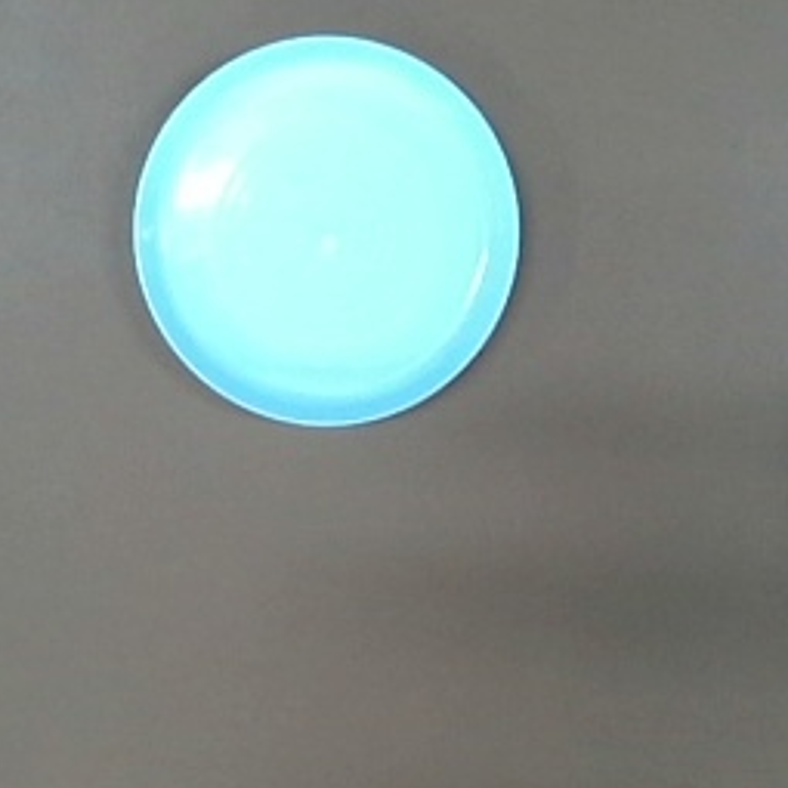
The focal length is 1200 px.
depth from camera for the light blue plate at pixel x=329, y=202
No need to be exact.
23in.
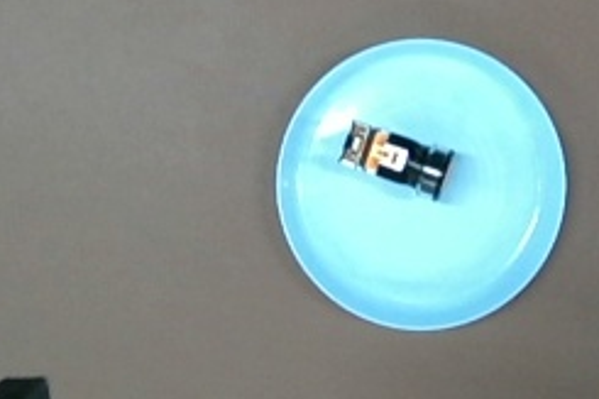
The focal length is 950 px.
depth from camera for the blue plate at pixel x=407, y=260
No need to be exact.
24in.
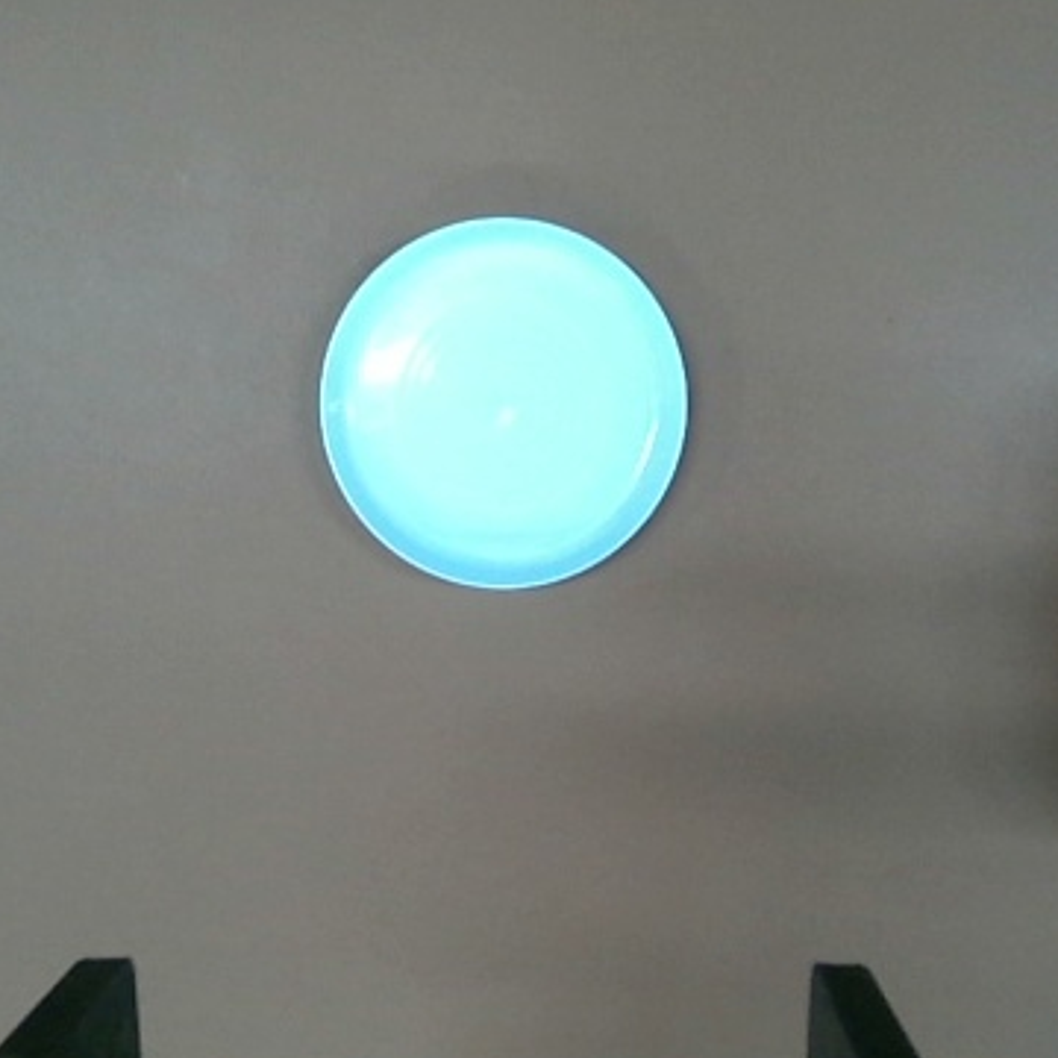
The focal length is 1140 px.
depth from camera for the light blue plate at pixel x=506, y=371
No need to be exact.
23in.
